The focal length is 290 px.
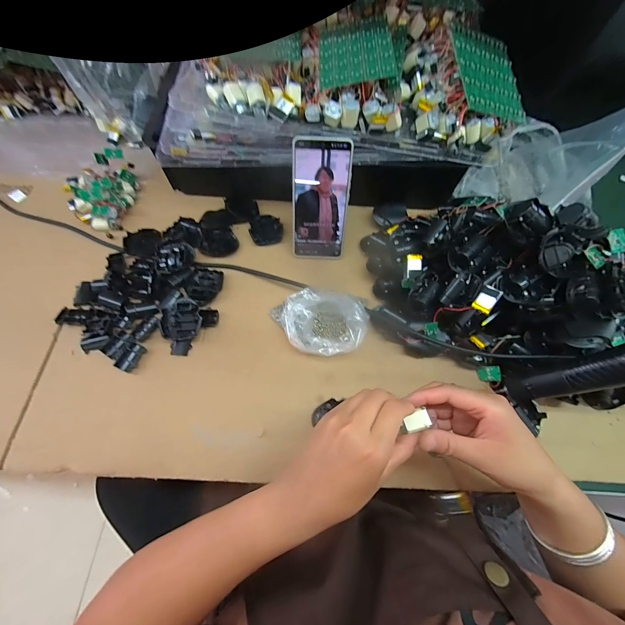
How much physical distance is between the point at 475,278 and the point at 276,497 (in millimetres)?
335

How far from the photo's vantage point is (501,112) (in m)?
0.368

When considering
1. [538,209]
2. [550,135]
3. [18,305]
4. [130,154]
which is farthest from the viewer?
[18,305]

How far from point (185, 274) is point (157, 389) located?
0.170 m

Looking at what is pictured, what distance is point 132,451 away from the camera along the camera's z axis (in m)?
0.353

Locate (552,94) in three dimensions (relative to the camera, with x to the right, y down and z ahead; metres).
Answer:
(0.599, -0.544, 0.721)

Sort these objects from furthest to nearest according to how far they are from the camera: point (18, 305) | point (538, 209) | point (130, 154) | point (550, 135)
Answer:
point (18, 305) → point (130, 154) → point (550, 135) → point (538, 209)

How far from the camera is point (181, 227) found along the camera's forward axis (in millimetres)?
478

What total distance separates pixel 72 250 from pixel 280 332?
645 millimetres

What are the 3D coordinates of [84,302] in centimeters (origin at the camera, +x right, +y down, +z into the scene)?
(-32.6, -1.5, 41.5)

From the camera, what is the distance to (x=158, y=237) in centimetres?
46.4

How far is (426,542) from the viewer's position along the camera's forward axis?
10.11 inches

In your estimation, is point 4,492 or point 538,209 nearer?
point 538,209

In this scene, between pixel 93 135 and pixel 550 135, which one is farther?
pixel 93 135

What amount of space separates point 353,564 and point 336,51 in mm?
559

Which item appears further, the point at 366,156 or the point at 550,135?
the point at 550,135

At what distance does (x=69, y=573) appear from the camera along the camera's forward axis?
2.888 feet

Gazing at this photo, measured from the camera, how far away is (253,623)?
0.223 m

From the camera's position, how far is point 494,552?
0.247 meters

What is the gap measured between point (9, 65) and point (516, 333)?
995 mm

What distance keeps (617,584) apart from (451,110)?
1.669 ft

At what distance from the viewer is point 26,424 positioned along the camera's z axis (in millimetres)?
353

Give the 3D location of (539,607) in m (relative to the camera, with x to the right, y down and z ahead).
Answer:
(0.164, 0.213, 0.209)
